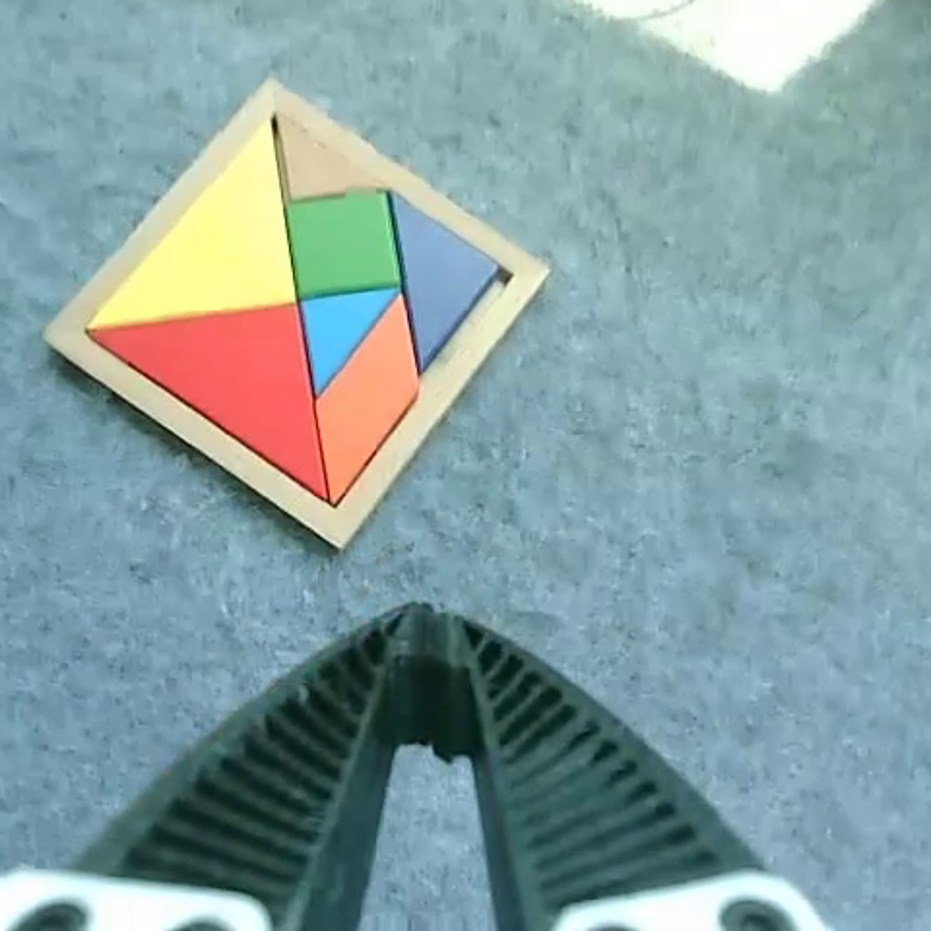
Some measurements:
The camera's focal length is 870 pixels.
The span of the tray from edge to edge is 5 inches.
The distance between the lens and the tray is 11 inches.
